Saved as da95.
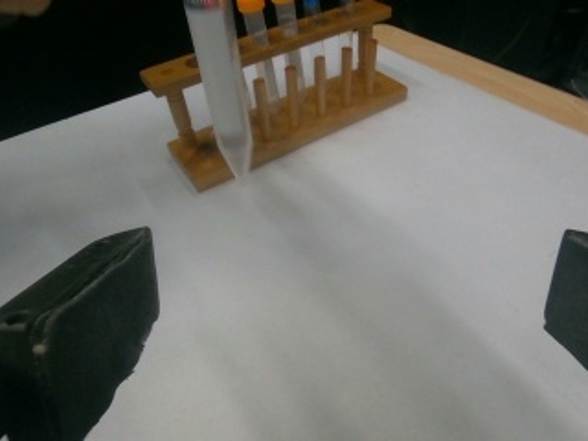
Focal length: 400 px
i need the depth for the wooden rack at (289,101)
35.3 cm
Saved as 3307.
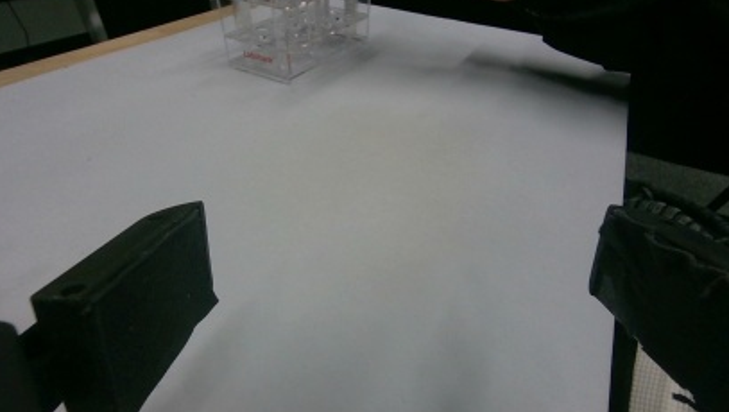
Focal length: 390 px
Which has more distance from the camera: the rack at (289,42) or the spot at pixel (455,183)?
The rack at (289,42)
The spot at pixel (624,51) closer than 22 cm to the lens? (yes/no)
No
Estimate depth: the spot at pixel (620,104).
36.6 cm
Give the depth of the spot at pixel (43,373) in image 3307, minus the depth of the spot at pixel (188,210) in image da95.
-27.5 cm
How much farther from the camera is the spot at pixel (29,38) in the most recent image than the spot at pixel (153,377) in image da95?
118.5 cm
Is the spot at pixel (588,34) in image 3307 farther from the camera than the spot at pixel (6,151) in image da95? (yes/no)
No
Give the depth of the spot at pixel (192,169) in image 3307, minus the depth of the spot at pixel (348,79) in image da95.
-10.3 cm
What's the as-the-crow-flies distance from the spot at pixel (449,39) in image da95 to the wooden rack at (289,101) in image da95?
132.7 cm
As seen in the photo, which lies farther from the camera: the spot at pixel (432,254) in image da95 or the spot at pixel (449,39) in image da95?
The spot at pixel (449,39) in image da95
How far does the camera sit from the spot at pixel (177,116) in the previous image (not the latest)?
34.2 cm
